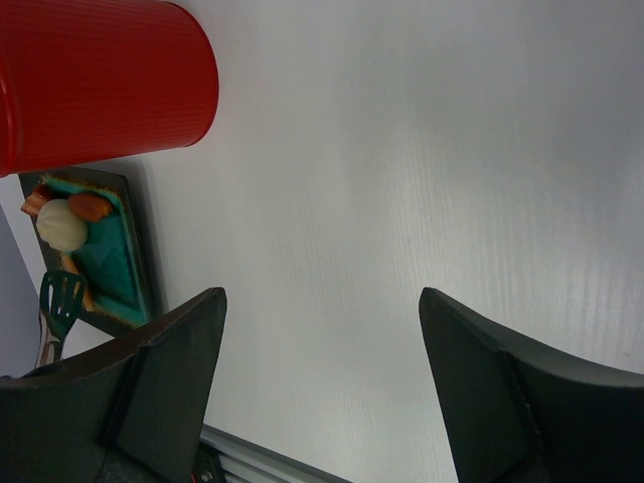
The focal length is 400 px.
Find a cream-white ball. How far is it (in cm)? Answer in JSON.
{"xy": [61, 228], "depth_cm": 42.0}
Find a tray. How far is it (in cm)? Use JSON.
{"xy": [108, 261], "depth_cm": 43.9}
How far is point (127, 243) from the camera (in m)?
0.398
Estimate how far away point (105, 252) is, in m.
0.436
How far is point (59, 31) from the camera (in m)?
0.199
